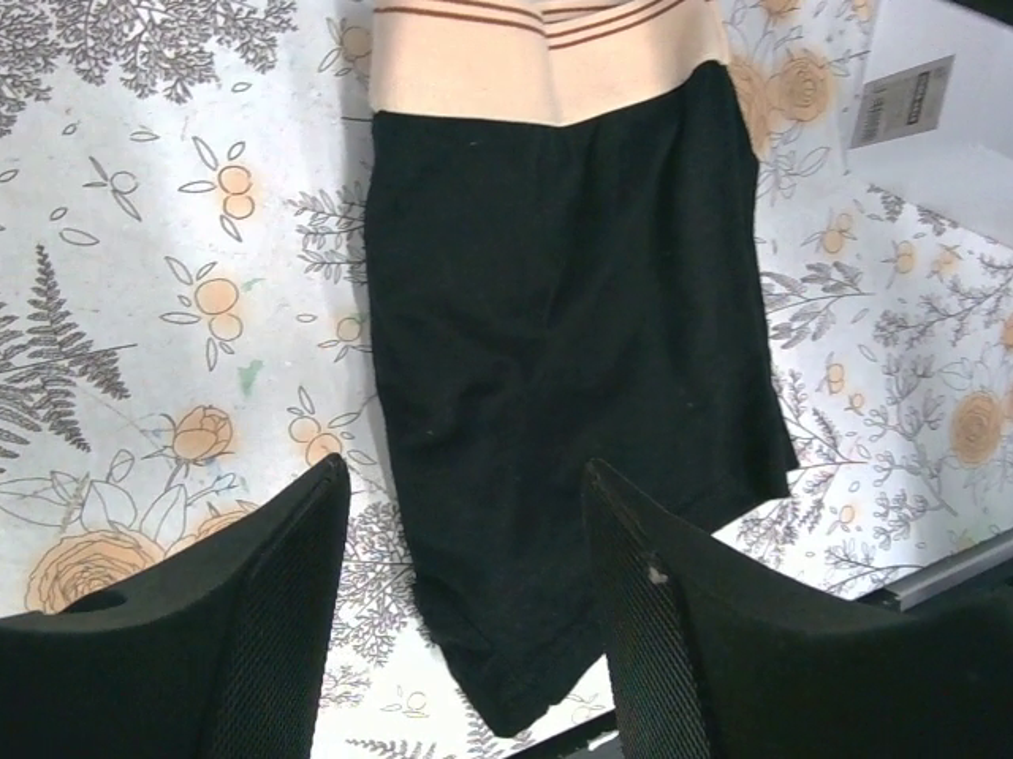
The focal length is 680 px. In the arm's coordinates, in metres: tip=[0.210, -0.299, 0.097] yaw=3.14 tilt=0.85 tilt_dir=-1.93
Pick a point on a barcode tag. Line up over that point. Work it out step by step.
Barcode tag: pixel (906, 95)
Going straight down, the gripper lands at: (377, 421)
Gap right in the image ≈ 0.217 m
Gap up in the image ≈ 0.126 m
Image right, in the arm's axes = (cos(yaw), sin(yaw)) = (cos(3.14), sin(3.14)) = (-1.000, 0.002)
Image up, in the arm's axes = (-sin(yaw), cos(yaw)) = (-0.002, -1.000)
Move = gap right * image right + gap up * image up = 0.217 * (-1.000, 0.002) + 0.126 * (-0.002, -1.000) = (-0.217, -0.126) m
New position = tip + move = (0.210, -0.299) + (-0.217, -0.126) = (-0.007, -0.425) m
Length of the move = sqrt((-0.217)^2 + (-0.126)^2) = 0.251 m
Lined up before moving (within 0.02 m)? 0.251 >= 0.02, so no
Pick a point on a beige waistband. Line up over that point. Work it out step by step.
Beige waistband: pixel (477, 59)
Going straight down, the gripper lands at: (377, 421)
Gap right in the image ≈ 0.022 m
Gap up in the image ≈ 0.108 m
Image right, in the arm's axes = (cos(yaw), sin(yaw)) = (cos(3.14), sin(3.14)) = (-1.000, 0.002)
Image up, in the arm's axes = (-sin(yaw), cos(yaw)) = (-0.002, -1.000)
Move = gap right * image right + gap up * image up = 0.022 * (-1.000, 0.002) + 0.108 * (-0.002, -1.000) = (-0.022, -0.108) m
New position = tip + move = (0.210, -0.299) + (-0.022, -0.108) = (0.188, -0.407) m
Length of the move = sqrt((-0.022)^2 + (-0.108)^2) = 0.110 m
Lined up before moving (within 0.02 m)? 0.110 >= 0.02, so no
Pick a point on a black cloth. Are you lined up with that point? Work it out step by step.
Black cloth: pixel (570, 328)
Going straight down, the gripper lands at: (377, 421)
Gap right in the image ≈ 0.069 m
Gap up in the image ≈ 0.031 m
Image right, in the arm's axes = (cos(yaw), sin(yaw)) = (cos(3.14), sin(3.14)) = (-1.000, 0.002)
Image up, in the arm's axes = (-sin(yaw), cos(yaw)) = (-0.002, -1.000)
Move = gap right * image right + gap up * image up = 0.069 * (-1.000, 0.002) + 0.031 * (-0.002, -1.000) = (-0.069, -0.031) m
New position = tip + move = (0.210, -0.299) + (-0.069, -0.031) = (0.141, -0.330) m
Length of the move = sqrt((-0.069)^2 + (-0.031)^2) = 0.076 m
Lined up (within 0.02 m)? 0.076 >= 0.02, so no
